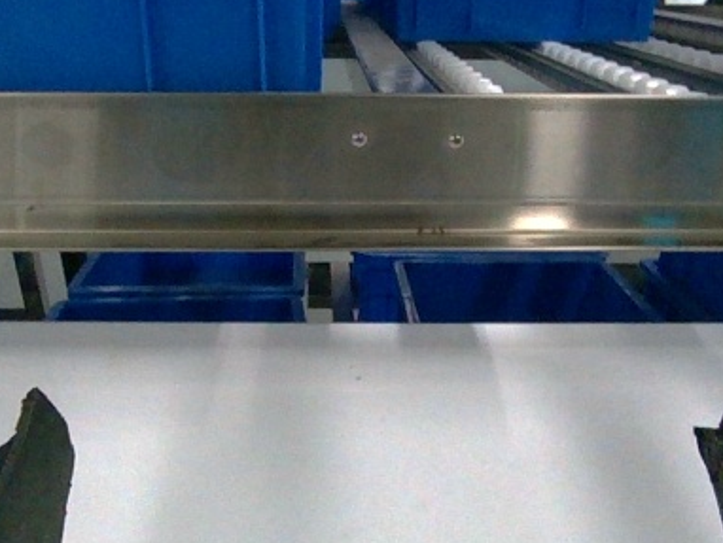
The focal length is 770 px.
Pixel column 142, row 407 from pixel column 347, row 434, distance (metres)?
0.130
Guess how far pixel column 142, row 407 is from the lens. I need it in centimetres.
47.8
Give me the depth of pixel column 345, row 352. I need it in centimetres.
53.4
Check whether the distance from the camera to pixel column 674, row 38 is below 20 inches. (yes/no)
No
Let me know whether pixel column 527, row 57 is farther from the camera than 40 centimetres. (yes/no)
Yes
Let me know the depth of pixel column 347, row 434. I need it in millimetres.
466
